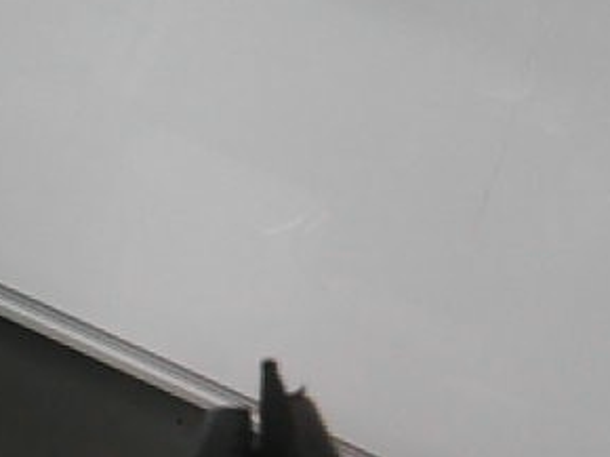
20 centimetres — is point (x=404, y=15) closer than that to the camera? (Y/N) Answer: N.
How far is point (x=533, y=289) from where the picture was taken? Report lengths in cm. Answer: 43.5 centimetres.
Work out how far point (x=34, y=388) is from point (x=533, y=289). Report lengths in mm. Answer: 688 millimetres.
